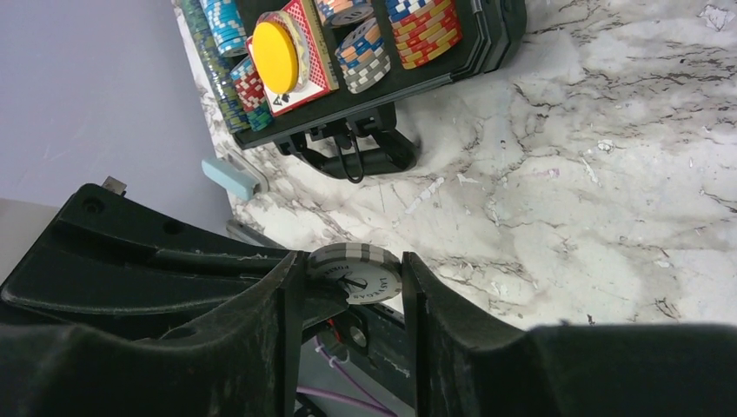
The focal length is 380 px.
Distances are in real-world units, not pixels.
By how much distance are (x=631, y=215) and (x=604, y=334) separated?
216 mm

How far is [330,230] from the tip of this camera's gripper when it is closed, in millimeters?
310

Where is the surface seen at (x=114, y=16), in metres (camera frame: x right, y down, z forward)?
(-0.360, -0.272, 0.523)

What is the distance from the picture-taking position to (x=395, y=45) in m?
0.219

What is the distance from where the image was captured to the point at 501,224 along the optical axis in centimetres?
27.6

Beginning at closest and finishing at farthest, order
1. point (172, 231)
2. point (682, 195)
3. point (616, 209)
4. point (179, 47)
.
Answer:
point (172, 231)
point (682, 195)
point (616, 209)
point (179, 47)

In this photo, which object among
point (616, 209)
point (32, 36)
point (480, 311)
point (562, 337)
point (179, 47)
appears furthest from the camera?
point (179, 47)

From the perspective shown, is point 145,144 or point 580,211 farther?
point 145,144

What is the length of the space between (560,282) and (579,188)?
0.072 m

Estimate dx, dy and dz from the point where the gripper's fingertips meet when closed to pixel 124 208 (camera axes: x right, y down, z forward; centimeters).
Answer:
(-10.2, -2.0, 1.4)

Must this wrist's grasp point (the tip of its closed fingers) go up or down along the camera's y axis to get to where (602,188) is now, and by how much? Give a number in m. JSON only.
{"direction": "up", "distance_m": 0.031}

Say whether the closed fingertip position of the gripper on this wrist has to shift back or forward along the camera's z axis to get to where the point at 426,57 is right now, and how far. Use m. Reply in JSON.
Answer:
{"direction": "forward", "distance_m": 0.044}

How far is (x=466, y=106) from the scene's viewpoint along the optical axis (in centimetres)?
26.0

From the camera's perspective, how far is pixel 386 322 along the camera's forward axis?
443 mm

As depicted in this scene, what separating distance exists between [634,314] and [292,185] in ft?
1.238

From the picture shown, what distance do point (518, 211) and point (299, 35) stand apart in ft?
0.647

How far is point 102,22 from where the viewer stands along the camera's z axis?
1.691 ft

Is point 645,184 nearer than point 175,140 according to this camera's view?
Yes

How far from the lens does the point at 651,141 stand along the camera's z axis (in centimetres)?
19.1

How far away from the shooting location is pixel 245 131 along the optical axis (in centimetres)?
40.6

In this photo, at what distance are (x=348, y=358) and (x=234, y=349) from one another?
1.678 ft

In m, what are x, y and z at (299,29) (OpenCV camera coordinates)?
(-0.049, -0.126, 0.260)

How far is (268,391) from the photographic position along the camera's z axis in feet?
0.351

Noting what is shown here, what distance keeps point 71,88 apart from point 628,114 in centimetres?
64.0

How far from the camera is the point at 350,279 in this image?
14.9cm

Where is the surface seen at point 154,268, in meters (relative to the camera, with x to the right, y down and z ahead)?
(-0.092, 0.025, 0.160)

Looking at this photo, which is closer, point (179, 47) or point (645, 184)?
point (645, 184)
